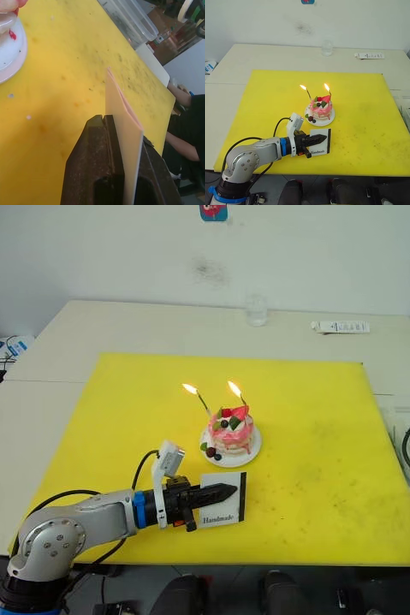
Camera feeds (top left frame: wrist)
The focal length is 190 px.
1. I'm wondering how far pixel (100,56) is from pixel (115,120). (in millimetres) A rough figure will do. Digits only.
190
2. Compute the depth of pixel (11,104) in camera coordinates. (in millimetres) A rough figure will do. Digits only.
116
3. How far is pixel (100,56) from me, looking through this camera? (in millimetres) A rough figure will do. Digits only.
251
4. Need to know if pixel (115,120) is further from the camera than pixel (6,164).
No
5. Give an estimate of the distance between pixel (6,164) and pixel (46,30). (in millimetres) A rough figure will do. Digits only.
142
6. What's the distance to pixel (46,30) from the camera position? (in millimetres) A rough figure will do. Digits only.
188
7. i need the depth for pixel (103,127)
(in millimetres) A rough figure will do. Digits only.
75
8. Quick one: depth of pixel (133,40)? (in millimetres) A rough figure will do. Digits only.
429
